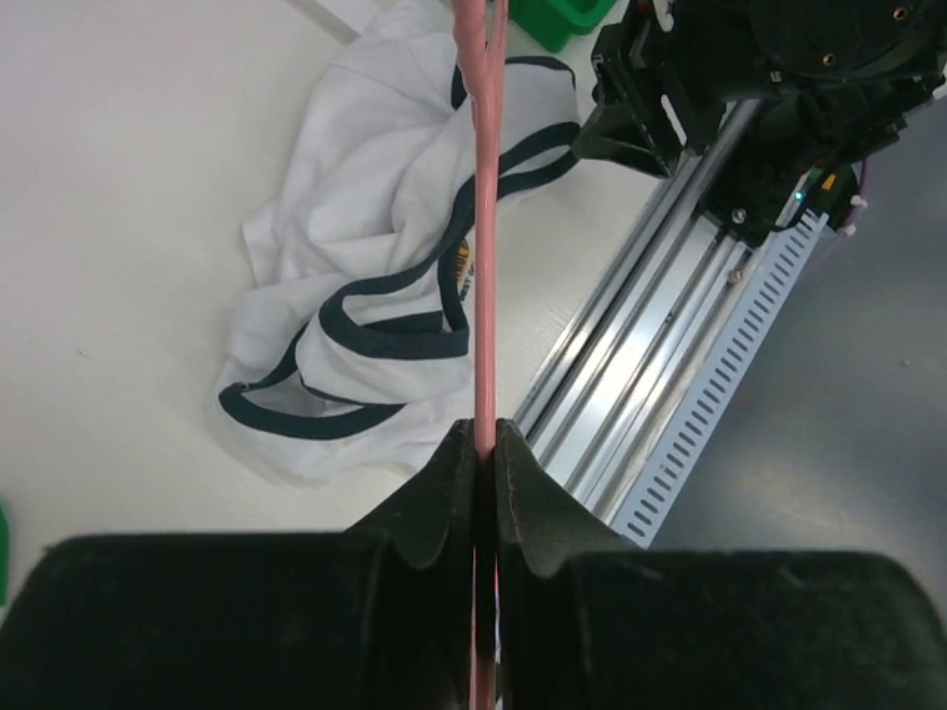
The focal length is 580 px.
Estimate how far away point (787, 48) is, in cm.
23.1
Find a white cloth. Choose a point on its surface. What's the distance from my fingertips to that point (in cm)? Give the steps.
Where the fingertips would meet: at (484, 430), depth ≈ 14.9 cm
White cloth: at (346, 373), depth ≈ 34.6 cm
Ahead = object depth − fingertip depth = 34.6 − 14.9 = 19.7 cm
Right of the fingertips ≈ -8.1 cm
Down from the fingertips ≈ -0.9 cm
Distance = √(ahead² + right² + down²) = √(19.7² + (-8.1)² + (-0.9)²) = 21.3 cm
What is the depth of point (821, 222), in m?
0.545
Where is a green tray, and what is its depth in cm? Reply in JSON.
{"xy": [551, 21], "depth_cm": 45.9}
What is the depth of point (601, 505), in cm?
46.7
